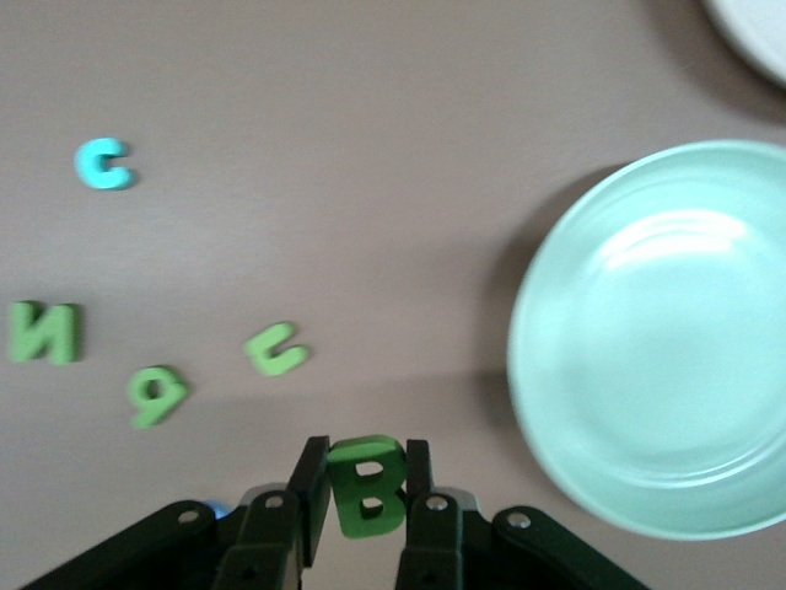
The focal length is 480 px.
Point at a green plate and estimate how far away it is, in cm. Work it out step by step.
Position in the image: (647, 347)
Endpoints: (647, 157), (647, 532)
Apparent size = 532 - 157 = 375 px
True size ≈ 18.7 cm
Depth = focal length * true size / apparent size = 480 * 18.7 / 375 = 23.9 cm
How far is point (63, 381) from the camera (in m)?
0.253
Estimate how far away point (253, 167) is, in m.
0.244
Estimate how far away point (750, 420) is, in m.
0.257
